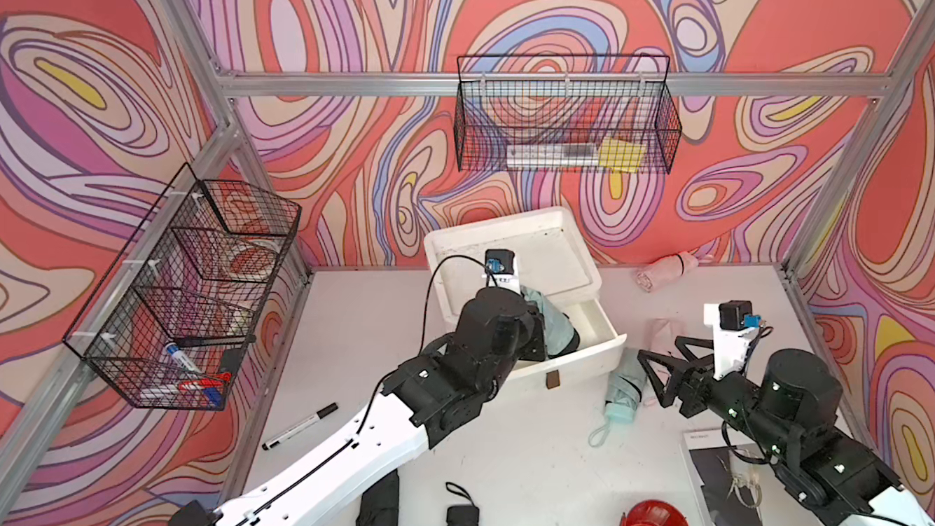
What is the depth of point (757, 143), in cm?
102.6
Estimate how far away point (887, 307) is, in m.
0.94
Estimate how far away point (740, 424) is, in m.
0.60
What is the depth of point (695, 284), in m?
1.21
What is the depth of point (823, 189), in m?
1.10
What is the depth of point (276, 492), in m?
0.43
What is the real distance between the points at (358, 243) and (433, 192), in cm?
23.7
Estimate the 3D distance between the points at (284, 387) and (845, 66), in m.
1.23
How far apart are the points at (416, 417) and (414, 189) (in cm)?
73.3
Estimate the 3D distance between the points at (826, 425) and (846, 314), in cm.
66.0
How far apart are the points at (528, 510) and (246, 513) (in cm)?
54.3
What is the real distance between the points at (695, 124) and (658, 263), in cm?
32.5
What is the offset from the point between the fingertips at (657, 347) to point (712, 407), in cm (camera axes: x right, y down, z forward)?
4.5, 6.8, -8.5
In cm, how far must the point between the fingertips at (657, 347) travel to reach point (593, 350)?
13.0
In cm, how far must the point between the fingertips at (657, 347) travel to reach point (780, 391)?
20.3
